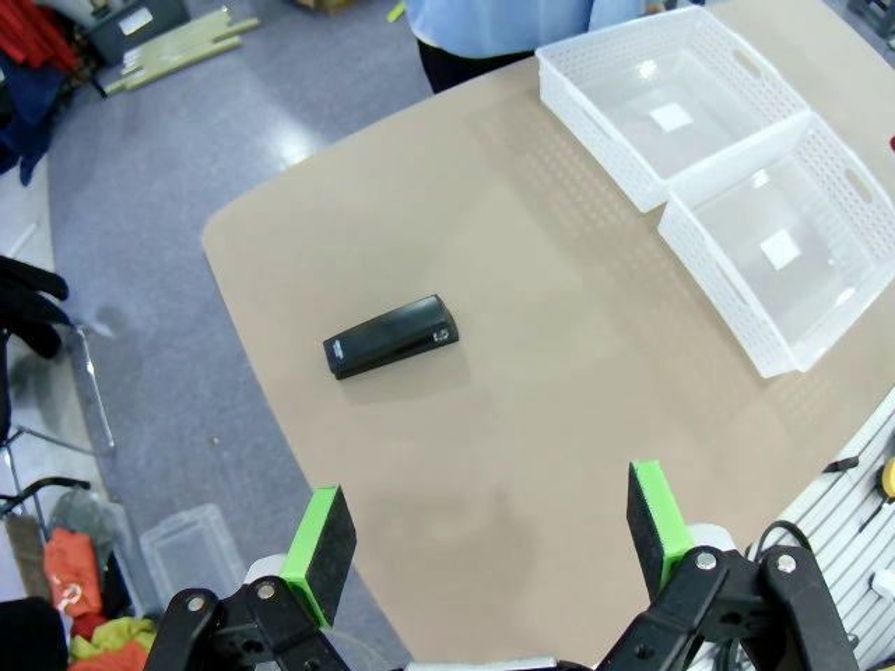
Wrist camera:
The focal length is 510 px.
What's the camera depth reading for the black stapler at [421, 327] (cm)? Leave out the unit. 43
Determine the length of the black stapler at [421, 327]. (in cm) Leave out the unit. 11
